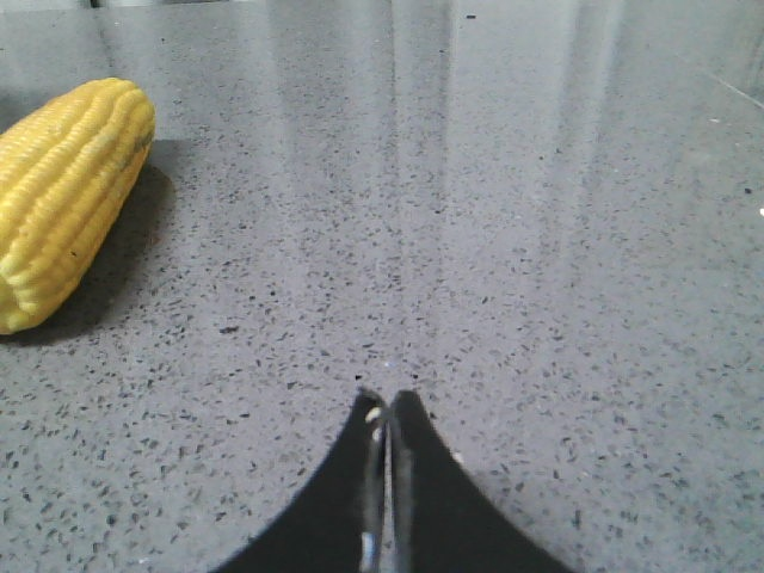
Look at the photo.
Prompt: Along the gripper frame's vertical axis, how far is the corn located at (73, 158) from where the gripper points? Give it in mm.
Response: 35 up

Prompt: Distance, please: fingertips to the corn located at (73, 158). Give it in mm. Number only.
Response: 170

